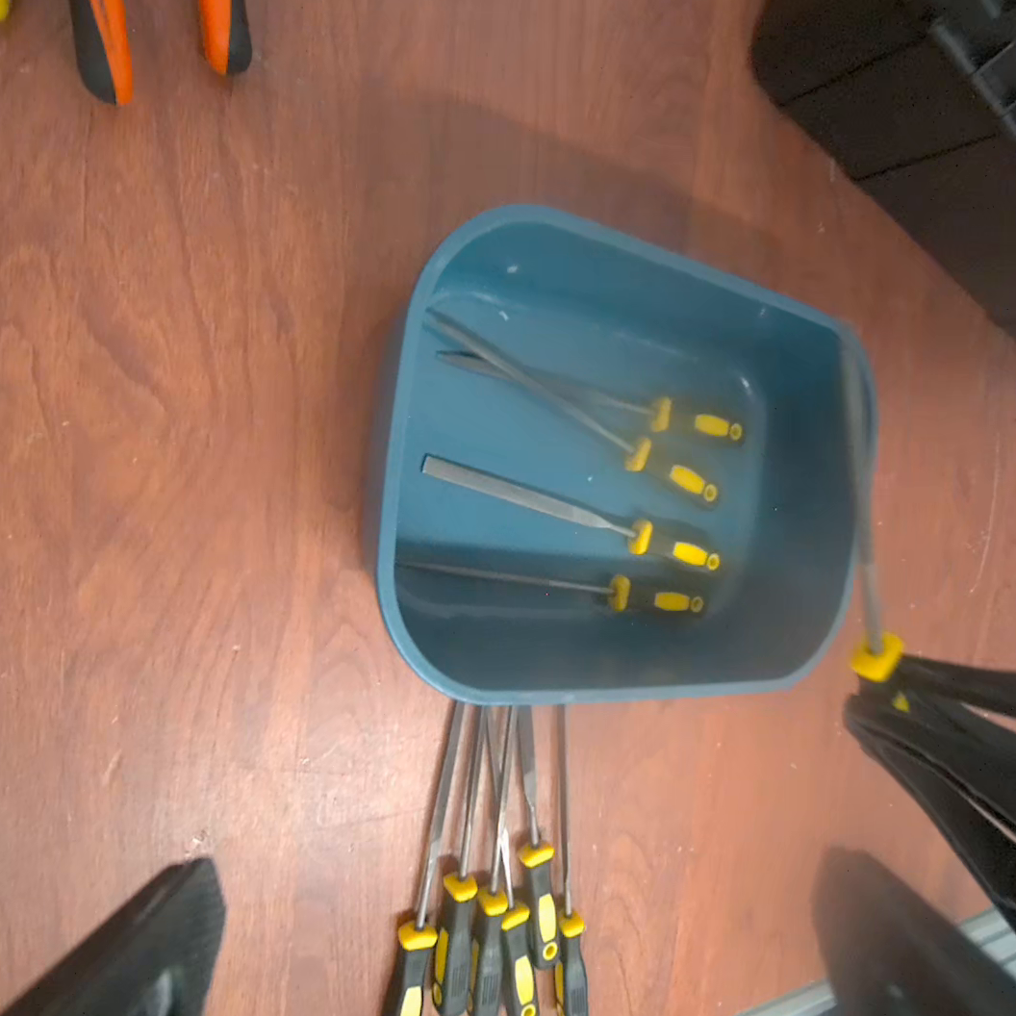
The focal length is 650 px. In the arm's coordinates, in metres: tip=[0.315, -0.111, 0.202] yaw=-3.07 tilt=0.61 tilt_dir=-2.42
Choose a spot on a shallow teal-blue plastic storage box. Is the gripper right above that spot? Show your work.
Shallow teal-blue plastic storage box: at (592, 305)
Where the gripper would land: (295, 587)
Offset right in the image ~ 0.135 m
Offset up in the image ~ 0.113 m
Image right, in the arm's axes = (cos(yaw), sin(yaw)) = (cos(-3.07), sin(-3.07)) = (-0.997, -0.072)
Image up, in the arm's axes = (-sin(yaw), cos(yaw)) = (0.072, -0.997)
Move = offset right * image right + offset up * image up = 0.135 * (-0.997, -0.072) + 0.113 * (0.072, -0.997) = (-0.126, -0.122) m
New position = tip + move = (0.315, -0.111) + (-0.126, -0.122) = (0.189, -0.233) m
Distance to move = sqrt((-0.126)**2 + (-0.122)**2) = 0.175 m
Lined up (within 0.02 m)? 0.175 >= 0.02, so no
